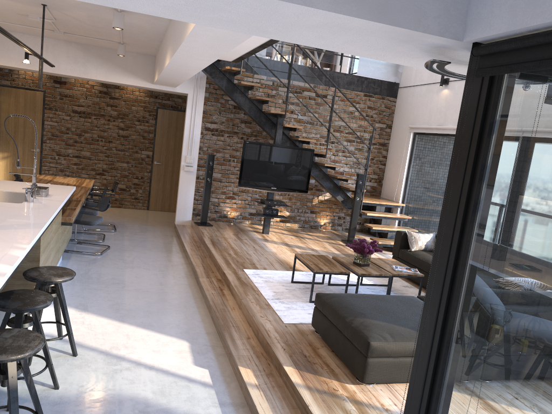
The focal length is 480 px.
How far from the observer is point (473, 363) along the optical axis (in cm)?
183

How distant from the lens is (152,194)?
991 centimetres

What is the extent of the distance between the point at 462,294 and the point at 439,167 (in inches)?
251

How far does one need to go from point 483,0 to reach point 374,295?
291cm

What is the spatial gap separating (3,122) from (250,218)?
4927mm

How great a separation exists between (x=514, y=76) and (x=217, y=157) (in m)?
6.94

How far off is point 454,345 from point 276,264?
4.35 metres

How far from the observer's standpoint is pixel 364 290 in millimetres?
5578

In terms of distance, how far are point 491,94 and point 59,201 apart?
4.22 meters

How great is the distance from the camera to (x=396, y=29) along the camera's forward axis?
1.73 m

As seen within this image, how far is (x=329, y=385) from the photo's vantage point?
327 centimetres

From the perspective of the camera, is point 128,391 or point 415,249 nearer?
point 128,391

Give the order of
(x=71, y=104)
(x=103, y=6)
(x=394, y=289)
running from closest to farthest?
(x=103, y=6) < (x=394, y=289) < (x=71, y=104)

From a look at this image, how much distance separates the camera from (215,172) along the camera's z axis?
845 cm

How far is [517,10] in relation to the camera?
5.05 ft

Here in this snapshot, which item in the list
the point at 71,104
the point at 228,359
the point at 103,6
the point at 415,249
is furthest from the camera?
the point at 71,104

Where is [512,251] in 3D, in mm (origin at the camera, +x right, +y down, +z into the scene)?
(840, 132, 1695)

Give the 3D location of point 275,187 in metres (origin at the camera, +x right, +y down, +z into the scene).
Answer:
(0.00, -0.43, 7.83)

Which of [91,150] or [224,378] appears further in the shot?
[91,150]

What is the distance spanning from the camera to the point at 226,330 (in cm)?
419

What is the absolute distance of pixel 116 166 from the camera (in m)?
9.62

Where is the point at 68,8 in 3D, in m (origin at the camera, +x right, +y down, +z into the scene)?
(-2.18, -2.16, 5.02)
